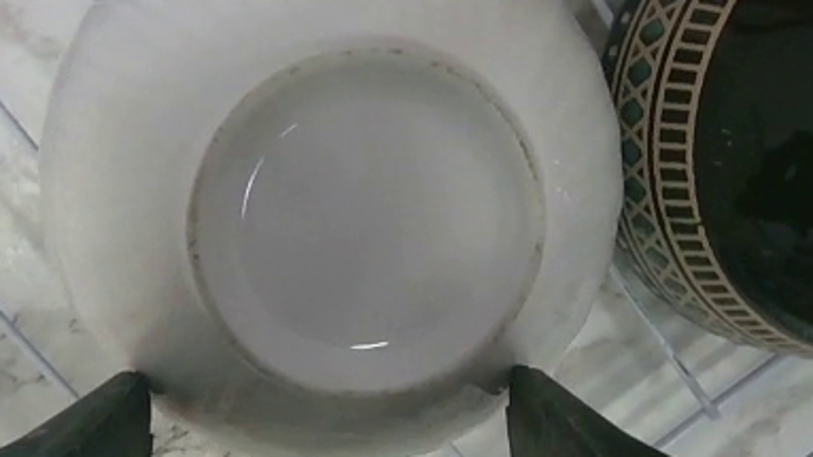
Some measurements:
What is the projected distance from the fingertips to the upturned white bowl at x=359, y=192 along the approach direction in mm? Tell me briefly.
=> 17 mm along the approach axis.
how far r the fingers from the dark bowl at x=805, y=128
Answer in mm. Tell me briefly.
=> Close to 96 mm.
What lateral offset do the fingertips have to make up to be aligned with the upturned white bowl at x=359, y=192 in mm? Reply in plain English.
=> 5 mm right to line up with the upturned white bowl at x=359, y=192.
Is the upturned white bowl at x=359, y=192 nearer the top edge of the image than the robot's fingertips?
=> Yes.
